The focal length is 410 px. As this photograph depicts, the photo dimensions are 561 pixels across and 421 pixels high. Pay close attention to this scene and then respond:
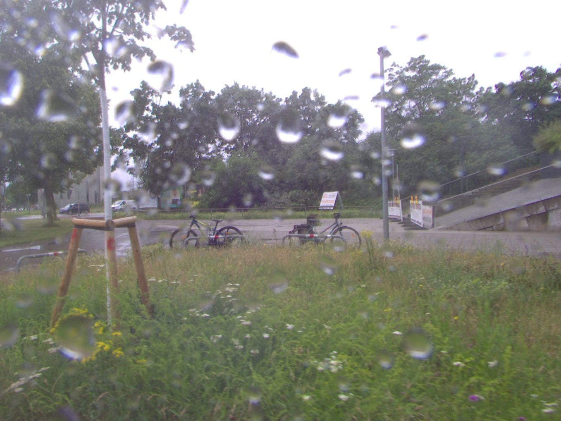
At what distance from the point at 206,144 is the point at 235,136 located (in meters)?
18.0

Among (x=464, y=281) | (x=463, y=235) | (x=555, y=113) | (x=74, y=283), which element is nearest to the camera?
(x=464, y=281)

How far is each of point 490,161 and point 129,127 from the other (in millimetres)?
37761

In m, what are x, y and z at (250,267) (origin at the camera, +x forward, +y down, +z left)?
(7.00, 0.94, 0.52)

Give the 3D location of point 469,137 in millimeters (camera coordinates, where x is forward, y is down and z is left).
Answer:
(39242, -6492, -17486)

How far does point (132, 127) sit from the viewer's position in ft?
154

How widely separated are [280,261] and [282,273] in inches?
21.8

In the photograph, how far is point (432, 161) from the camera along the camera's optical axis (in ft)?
128

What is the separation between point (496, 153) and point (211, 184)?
26533 mm

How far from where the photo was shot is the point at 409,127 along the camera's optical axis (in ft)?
147

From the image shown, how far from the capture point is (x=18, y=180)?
26342 millimetres

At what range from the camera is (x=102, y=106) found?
346 centimetres

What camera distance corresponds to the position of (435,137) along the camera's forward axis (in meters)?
40.2

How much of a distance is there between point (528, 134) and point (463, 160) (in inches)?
212

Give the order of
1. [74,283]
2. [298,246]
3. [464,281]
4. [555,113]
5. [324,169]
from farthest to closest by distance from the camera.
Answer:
[324,169]
[555,113]
[298,246]
[74,283]
[464,281]

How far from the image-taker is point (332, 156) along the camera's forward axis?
138 ft

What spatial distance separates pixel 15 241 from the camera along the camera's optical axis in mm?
14484

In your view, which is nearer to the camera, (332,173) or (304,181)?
(332,173)

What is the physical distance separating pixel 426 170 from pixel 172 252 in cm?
3711

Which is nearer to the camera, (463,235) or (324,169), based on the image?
(463,235)

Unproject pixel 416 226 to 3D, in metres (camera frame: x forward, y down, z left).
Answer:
(18.17, 0.67, -5.86)

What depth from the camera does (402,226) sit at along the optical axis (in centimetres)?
1895

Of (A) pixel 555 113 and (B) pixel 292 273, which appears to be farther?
(A) pixel 555 113
